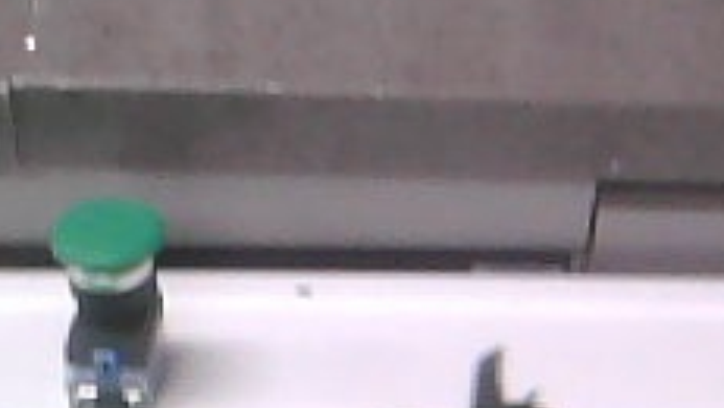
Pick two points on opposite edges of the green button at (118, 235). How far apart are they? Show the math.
Actual span ≈ 3.7 cm
Endpoints: (54, 235), (164, 235)
Apparent span = 164 - 54 = 110 px
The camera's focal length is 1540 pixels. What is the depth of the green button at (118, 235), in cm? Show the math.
Depth = focal length × actual span / apparent span = 1540 × 3.7 / 110 = 51.8 cm
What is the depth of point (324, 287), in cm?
62.4
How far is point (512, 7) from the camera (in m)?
0.638
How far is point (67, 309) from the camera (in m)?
0.604
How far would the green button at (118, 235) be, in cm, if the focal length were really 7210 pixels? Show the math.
Depth = focal length × actual span / apparent span = 7210 × 3.7 / 110 = 242.5 cm
